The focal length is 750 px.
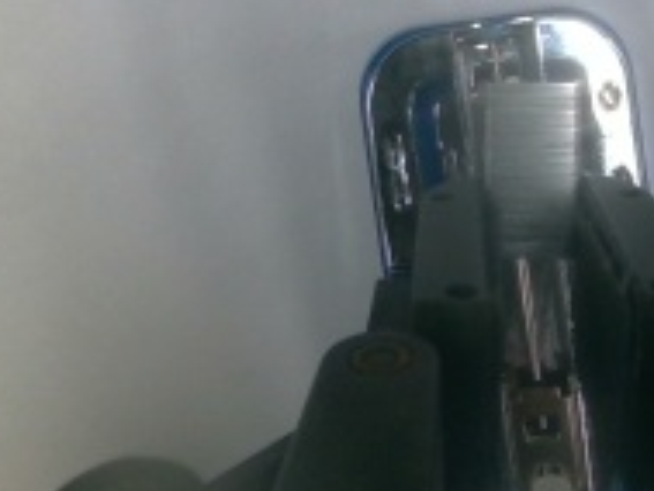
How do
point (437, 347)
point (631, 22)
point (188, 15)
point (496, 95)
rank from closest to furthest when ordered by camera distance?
point (437, 347) < point (496, 95) < point (631, 22) < point (188, 15)

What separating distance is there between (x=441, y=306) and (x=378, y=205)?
84 mm

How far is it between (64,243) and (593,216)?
130 millimetres

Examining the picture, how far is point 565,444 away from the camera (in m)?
0.12

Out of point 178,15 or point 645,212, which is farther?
point 178,15

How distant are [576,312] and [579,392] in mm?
20

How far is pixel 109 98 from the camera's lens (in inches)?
7.01

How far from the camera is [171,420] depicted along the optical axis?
18.3 cm

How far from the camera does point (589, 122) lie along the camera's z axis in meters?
0.14

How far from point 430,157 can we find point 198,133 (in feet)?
0.18

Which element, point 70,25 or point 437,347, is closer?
point 437,347

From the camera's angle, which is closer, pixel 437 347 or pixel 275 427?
pixel 437 347

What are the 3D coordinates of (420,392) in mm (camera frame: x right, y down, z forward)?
(8, 13, 65)

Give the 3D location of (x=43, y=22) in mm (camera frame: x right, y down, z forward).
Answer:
(-63, -51, 180)

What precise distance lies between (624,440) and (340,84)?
11.1 cm

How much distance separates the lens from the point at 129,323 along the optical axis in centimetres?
18.2

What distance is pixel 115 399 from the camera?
0.18m

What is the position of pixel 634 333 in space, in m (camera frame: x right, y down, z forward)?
(0.030, 0.009, 0.071)

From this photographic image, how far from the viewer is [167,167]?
0.18 m

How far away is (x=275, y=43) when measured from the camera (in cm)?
16.8

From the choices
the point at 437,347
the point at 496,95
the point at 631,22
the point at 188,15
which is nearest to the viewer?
the point at 437,347

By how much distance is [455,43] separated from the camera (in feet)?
0.47
